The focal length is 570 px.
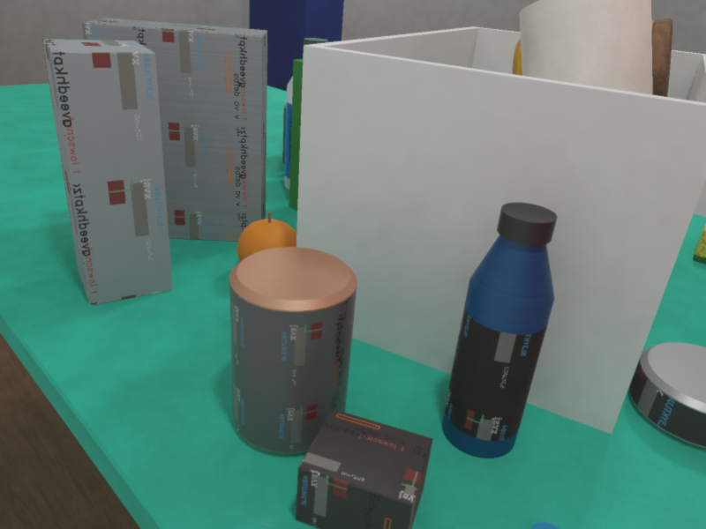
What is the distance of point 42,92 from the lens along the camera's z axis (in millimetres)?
1180

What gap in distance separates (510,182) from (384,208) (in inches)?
3.66

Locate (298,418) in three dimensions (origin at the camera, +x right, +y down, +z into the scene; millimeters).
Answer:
(-32, 90, 338)

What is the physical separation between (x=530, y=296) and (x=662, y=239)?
0.294ft

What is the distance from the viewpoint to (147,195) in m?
0.47

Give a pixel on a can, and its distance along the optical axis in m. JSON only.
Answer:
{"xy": [289, 345], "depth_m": 0.313}

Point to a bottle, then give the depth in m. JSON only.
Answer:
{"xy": [501, 334], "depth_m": 0.323}

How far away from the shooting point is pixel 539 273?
314mm

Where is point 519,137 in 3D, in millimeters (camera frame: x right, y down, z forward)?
(101, -78, 350)

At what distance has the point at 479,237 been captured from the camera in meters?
0.39

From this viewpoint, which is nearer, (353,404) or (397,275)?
(353,404)

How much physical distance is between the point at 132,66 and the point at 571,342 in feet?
1.21

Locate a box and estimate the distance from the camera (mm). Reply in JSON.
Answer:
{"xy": [362, 475], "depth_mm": 292}

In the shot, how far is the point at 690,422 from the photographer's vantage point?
1.248 ft

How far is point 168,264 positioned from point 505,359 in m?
0.31

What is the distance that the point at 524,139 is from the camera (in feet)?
1.15

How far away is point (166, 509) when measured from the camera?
312 mm

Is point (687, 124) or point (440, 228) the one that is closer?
point (687, 124)

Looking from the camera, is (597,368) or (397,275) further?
(397,275)

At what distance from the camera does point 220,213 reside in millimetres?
602
